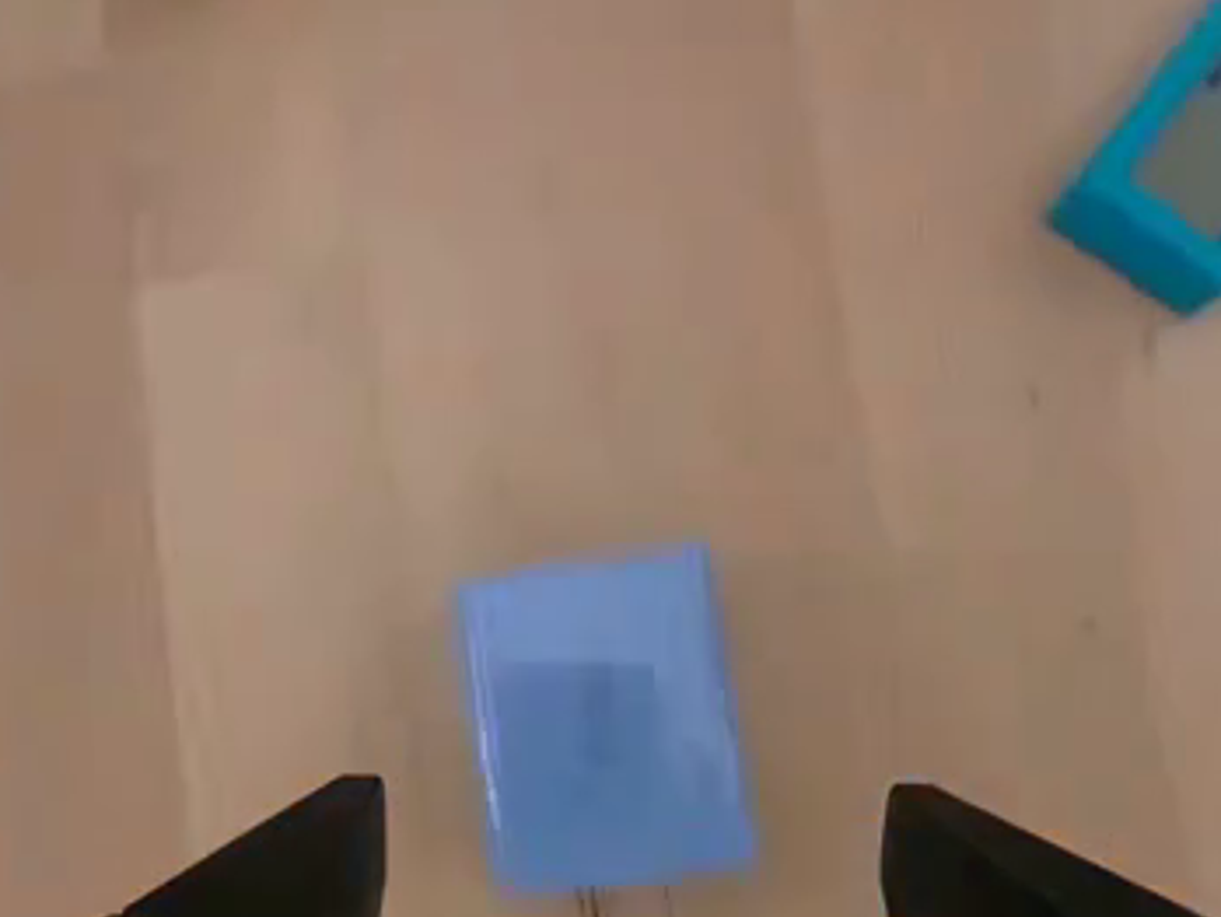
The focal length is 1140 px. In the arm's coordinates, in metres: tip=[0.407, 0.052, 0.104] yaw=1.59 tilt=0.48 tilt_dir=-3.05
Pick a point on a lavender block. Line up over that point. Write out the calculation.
Lavender block: at (600, 719)
Where the gripper would land: (609, 807)
Gap right in the image ≈ -0.002 m
Gap up in the image ≈ 0.013 m
Image right, in the arm's axes = (cos(yaw), sin(yaw)) = (cos(1.59), sin(1.59)) = (-0.019, 1.000)
Image up, in the arm's axes = (-sin(yaw), cos(yaw)) = (-1.000, -0.019)
Move = gap right * image right + gap up * image up = -0.002 * (-0.019, 1.000) + 0.013 * (-1.000, -0.019) = (-0.013, -0.002) m
New position = tip + move = (0.407, 0.052) + (-0.013, -0.002) = (0.394, 0.050) m
Distance to move = sqrt((-0.013)^2 + (-0.002)^2) = 0.013 m
Lined up to begin with (within 0.02 m)? 0.013 < 0.02, so yes
